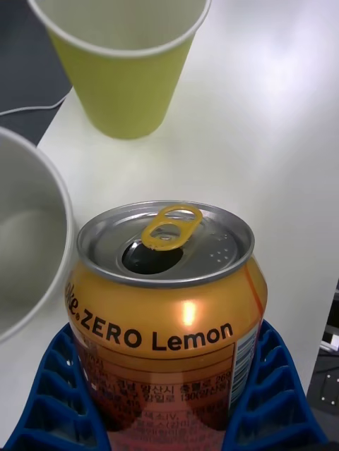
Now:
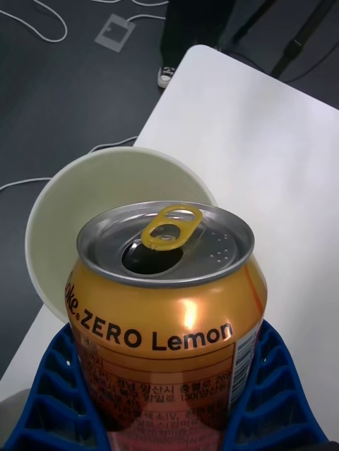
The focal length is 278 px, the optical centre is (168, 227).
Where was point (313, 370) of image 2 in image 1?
[303, 206]
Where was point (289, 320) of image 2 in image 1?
[280, 162]
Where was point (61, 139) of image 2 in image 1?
[53, 69]
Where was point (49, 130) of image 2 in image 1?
[40, 61]
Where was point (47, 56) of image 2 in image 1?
out of view
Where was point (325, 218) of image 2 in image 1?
[314, 76]
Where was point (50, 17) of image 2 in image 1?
out of view
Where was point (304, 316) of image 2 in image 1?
[295, 159]
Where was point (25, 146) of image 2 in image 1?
[17, 77]
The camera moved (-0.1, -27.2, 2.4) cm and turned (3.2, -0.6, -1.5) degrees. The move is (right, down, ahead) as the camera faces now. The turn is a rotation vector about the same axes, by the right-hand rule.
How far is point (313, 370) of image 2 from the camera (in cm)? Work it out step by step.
Match in image 1: (303, 206)
Lens distortion: small
With the camera's turn undone = (303, 206) rotated by (-3.2, 0.6, 1.5) degrees = (307, 225)
Shift in y = 225 − 370 = -145 px
Pixels from centre = 225 − 227 = -2 px
Depth = (focal length × move down − pixels from centre × move ahead) / shift = (278 × (-27.2) − (-2) × 2.4) / (-145) = (-7561.6 − (-4.8)) / (-145) = -7556.8 / (-145) = 52.1 cm
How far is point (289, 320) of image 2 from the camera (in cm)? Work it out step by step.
Match in image 1: (280, 162)
Lens distortion: small
With the camera's turn undone = (280, 162) rotated by (-3.2, 0.6, 1.5) degrees = (284, 181)
Shift in y = 181 − 320 = -139 px
Pixels from centre = 181 − 227 = -46 px
Depth = (focal length × move down − pixels from centre × move ahead) / shift = (278 × (-27.2) − (-46) × 2.4) / (-139) = (-7561.6 − (-110.4)) / (-139) = -7451.2 / (-139) = 53.6 cm
